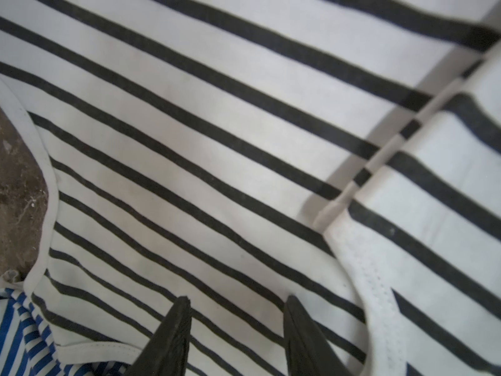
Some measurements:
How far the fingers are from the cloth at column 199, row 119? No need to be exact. I'd put it at 0.08m.
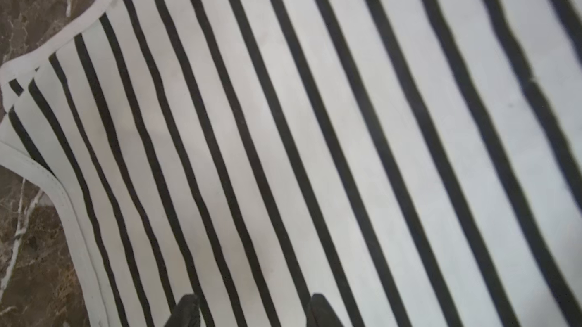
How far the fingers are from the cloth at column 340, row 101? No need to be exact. I'd put it at 0.09m.
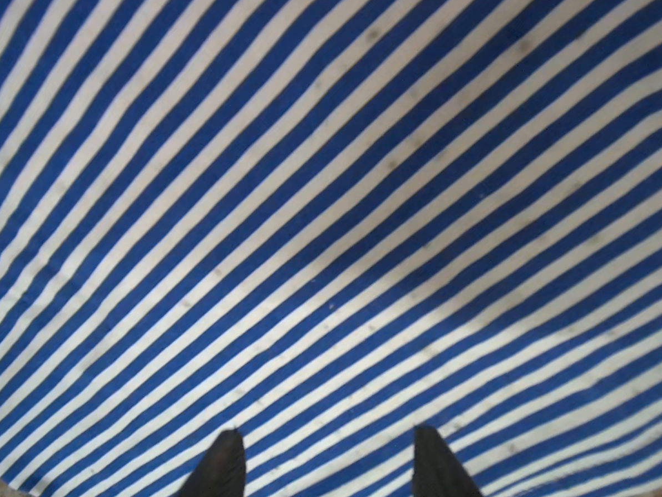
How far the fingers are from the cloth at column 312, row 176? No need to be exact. I'd put it at 0.07m.
